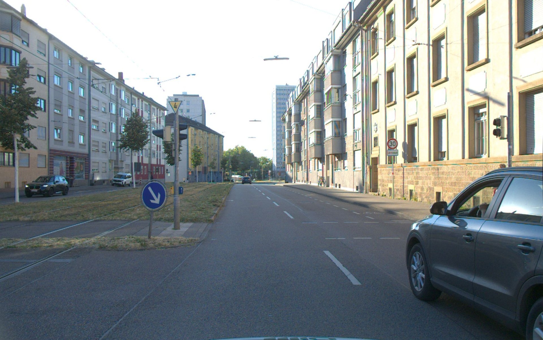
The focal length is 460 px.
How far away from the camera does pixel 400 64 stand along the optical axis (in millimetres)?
25247

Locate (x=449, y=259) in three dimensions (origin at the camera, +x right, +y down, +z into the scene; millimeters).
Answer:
(1872, 944, 4921)

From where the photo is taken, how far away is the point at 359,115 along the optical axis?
3399 cm

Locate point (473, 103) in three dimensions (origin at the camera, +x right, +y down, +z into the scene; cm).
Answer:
(758, -233, 1750)

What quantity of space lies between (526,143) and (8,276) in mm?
14516

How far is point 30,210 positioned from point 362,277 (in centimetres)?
1736

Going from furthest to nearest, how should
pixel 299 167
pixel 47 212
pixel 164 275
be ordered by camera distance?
1. pixel 299 167
2. pixel 47 212
3. pixel 164 275

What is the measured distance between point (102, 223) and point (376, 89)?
21.4 meters

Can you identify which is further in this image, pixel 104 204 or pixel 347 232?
pixel 104 204

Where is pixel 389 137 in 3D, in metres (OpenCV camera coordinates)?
(6.82, -1.71, 27.55)

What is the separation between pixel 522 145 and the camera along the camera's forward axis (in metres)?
14.6

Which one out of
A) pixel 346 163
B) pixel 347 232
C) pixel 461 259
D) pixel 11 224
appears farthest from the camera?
pixel 346 163

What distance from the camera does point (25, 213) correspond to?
18124 millimetres

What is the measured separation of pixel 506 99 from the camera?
15312 mm

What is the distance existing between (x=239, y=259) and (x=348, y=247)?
268 cm

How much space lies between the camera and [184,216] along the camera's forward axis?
1545 cm

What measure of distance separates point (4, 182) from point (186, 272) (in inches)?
1544

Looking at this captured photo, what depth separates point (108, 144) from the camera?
68236mm

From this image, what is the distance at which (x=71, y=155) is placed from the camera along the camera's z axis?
5474 cm

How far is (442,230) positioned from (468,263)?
680 mm

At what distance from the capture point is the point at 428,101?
21.6 m

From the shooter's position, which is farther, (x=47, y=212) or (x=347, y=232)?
(x=47, y=212)

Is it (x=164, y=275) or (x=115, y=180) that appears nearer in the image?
(x=164, y=275)
